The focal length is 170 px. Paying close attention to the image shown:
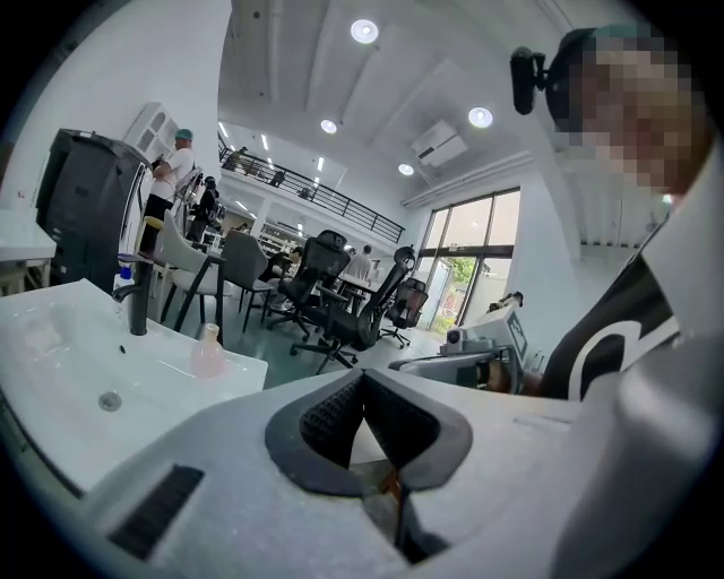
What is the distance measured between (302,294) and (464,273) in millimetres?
4580

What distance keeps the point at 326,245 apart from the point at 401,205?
20.632 ft

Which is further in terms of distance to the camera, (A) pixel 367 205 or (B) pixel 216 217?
(A) pixel 367 205

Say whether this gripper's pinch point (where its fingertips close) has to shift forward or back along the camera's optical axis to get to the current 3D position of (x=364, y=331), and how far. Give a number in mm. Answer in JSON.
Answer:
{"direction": "forward", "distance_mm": 1030}

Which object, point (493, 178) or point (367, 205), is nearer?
point (493, 178)

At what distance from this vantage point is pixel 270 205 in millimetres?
5245

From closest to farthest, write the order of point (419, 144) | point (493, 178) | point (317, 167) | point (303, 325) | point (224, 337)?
point (224, 337)
point (303, 325)
point (493, 178)
point (419, 144)
point (317, 167)

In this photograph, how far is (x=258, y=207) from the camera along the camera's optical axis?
5395mm

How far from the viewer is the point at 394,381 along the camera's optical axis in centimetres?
8.1

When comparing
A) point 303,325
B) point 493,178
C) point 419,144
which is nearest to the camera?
point 303,325

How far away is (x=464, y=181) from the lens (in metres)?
4.177

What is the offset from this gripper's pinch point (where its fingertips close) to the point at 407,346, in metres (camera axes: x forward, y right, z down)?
(2.814, 0.811, 1.053)

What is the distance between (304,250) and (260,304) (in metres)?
1.163

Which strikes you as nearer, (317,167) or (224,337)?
(224,337)

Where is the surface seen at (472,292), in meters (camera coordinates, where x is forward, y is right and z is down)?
(3.897, 2.789, 0.176)

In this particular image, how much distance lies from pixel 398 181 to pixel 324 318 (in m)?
6.981

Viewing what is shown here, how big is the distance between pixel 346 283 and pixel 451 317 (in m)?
3.764

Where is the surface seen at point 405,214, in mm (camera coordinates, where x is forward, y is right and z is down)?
(6931, 1861, -3077)

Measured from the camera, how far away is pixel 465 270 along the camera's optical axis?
176.27 inches

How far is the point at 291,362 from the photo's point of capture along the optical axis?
1.223 m

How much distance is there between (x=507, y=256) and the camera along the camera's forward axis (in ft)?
10.586

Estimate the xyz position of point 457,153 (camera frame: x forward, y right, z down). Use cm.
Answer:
(369.5, 266.2, -370.8)

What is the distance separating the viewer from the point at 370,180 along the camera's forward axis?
6053mm

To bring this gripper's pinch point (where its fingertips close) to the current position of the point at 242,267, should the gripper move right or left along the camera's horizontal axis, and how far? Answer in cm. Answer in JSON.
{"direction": "left", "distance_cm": 95.5}

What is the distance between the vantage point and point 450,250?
491.2 cm

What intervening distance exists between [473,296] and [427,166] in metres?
4.785

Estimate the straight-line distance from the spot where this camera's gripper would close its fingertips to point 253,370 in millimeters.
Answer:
425
